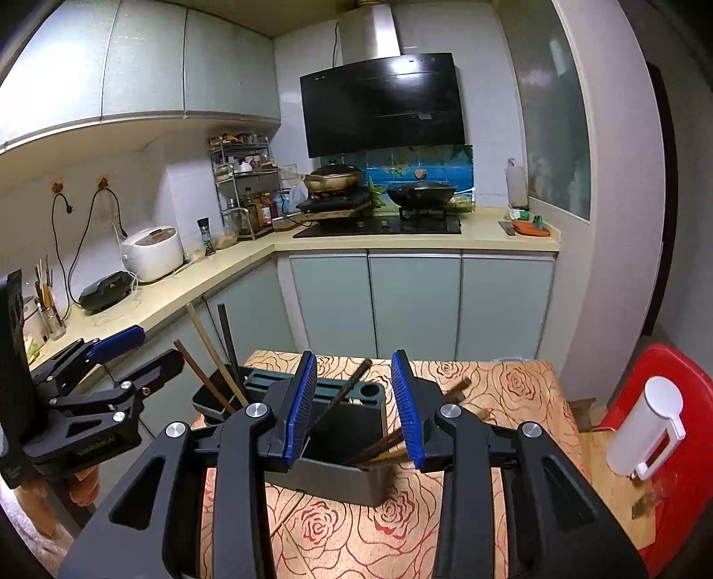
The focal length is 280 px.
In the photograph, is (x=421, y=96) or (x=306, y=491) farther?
(x=421, y=96)

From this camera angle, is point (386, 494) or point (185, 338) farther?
point (185, 338)

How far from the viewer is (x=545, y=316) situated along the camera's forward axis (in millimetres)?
925

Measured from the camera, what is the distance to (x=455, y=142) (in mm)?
1134

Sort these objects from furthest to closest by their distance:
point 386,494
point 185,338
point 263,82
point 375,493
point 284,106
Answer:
point 284,106
point 263,82
point 185,338
point 386,494
point 375,493

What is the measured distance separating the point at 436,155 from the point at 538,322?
0.978 m

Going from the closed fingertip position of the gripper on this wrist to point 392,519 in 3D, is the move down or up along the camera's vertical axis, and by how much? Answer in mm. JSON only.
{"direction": "down", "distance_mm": 239}

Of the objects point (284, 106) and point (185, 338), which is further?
point (284, 106)

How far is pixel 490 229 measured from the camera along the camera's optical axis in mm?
1021

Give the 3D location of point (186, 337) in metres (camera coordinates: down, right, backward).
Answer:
(0.146, -0.546, -0.768)

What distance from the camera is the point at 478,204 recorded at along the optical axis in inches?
52.57

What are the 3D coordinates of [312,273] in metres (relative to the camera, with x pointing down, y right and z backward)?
(-0.086, -0.182, -1.193)

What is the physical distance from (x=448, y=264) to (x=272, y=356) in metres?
0.708

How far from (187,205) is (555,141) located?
63.91 inches

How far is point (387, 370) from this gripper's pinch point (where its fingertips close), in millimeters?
404

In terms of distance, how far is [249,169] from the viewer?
130.7cm

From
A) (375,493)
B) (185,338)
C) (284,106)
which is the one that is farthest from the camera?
(284,106)

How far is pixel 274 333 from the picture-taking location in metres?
1.252

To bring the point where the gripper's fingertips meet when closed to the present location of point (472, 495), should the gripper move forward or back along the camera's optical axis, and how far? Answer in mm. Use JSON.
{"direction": "back", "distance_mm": 83}

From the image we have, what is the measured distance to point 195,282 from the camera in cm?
83.7

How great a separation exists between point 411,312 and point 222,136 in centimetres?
128.9

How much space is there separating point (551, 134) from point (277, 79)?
1587 mm

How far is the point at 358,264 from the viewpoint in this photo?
3.623 ft

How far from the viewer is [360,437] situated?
0.851 feet

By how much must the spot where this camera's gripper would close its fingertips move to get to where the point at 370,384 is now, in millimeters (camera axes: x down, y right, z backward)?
(55, 16, -136)

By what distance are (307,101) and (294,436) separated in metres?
1.626

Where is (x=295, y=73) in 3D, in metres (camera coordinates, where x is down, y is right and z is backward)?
(-1.370, -0.365, -1.274)
